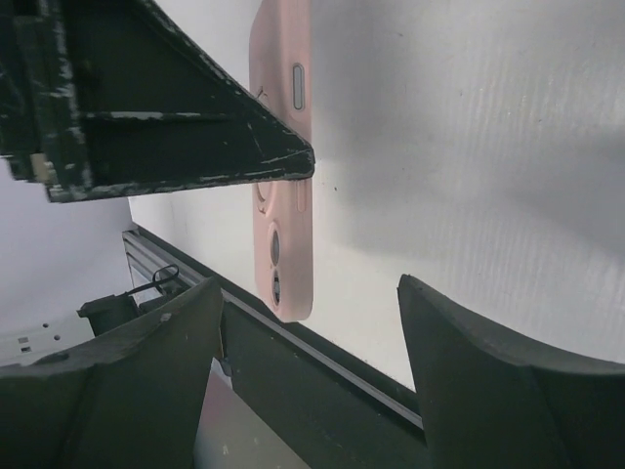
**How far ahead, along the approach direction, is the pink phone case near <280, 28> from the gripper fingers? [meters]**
0.07 metres

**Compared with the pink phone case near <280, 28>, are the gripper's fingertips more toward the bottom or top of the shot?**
bottom

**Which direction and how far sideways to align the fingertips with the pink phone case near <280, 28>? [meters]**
0.01 metres to the left

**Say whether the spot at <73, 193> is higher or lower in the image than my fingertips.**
higher

